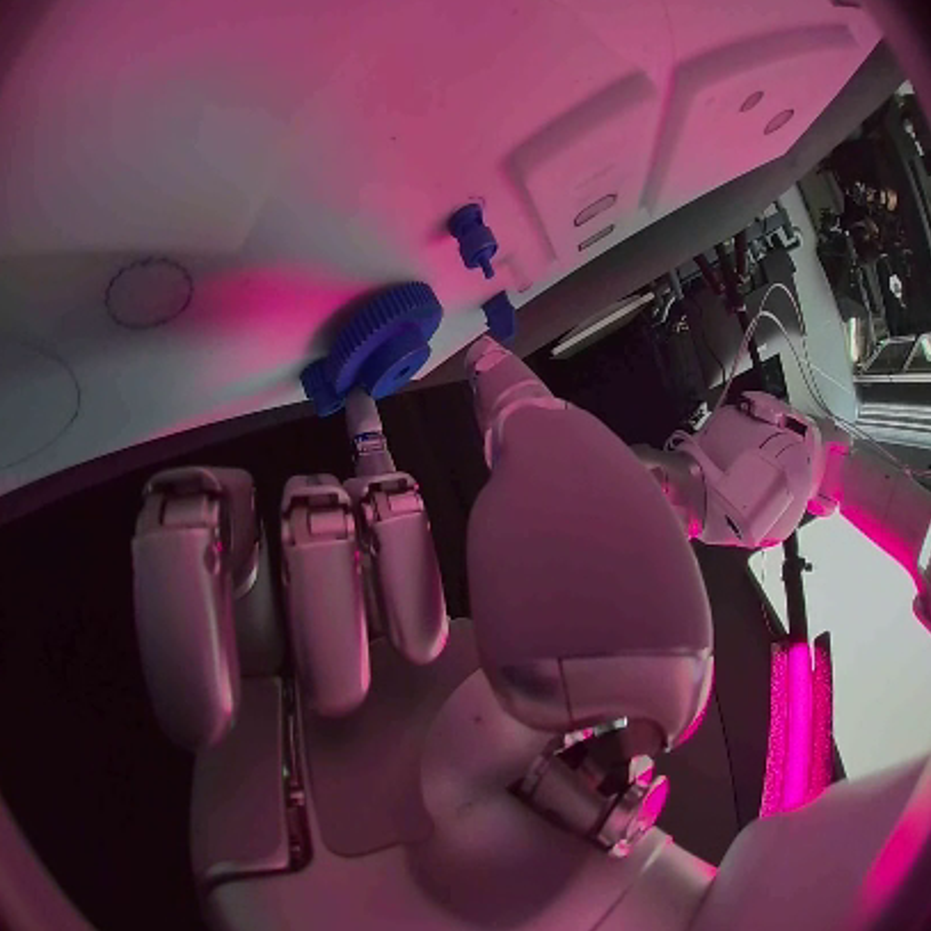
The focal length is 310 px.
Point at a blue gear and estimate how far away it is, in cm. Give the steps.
Location: (385, 341)
Edges: (316, 410), (433, 294)
Size in the image = sqrt((433 - 316)^2 + (410 - 294)^2) = 165 px
Actual size ≈ 7.5 cm
Distance = focal length * actual size / size in the image = 310 * 7.5 / 165 = 14.1 cm
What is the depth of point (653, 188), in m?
0.13
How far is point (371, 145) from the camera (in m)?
0.06
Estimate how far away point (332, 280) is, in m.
0.10
